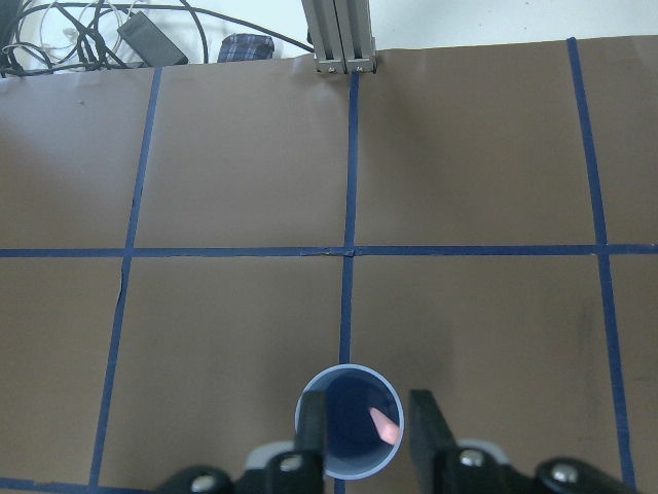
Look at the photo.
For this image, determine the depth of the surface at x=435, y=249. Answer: 47.1 cm
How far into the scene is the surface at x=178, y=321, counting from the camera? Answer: 48.8 cm
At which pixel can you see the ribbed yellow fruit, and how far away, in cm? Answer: This photo doesn't show any ribbed yellow fruit.
